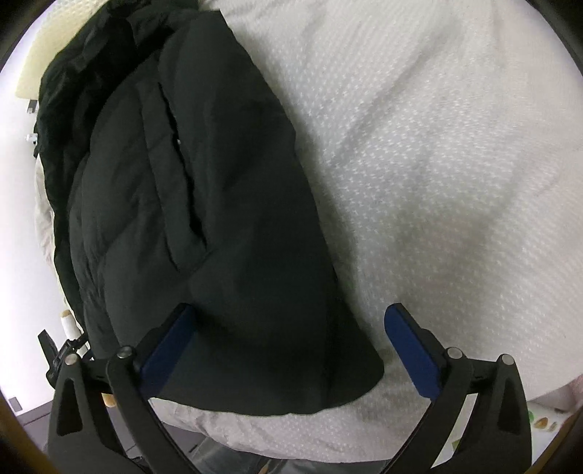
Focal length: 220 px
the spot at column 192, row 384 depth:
11.6 centimetres
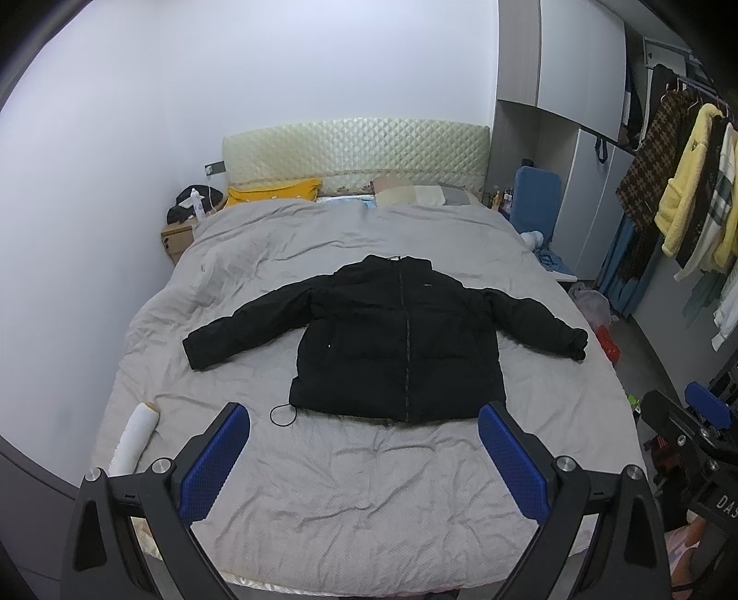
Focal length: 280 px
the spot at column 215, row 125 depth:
140.6 centimetres
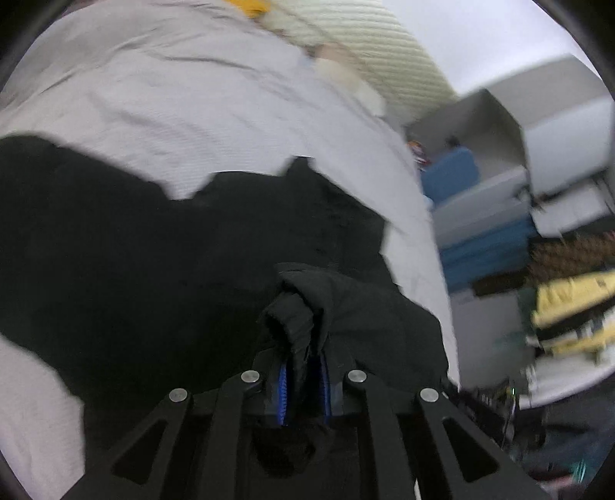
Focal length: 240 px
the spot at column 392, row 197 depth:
73.6 centimetres
